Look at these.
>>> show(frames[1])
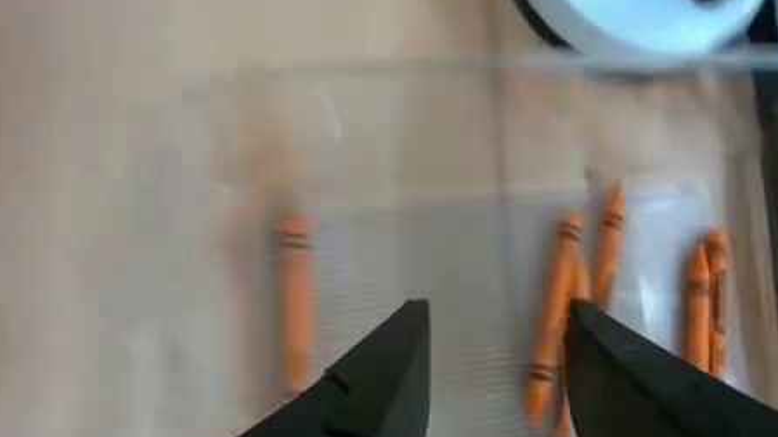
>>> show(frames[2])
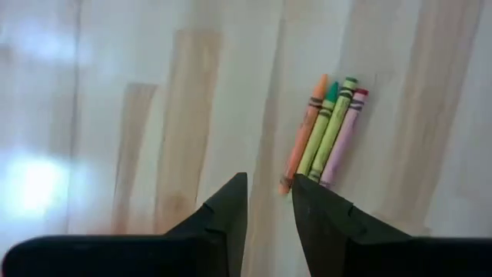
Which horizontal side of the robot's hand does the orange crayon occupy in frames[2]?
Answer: right
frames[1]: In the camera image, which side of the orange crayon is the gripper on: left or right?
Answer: left
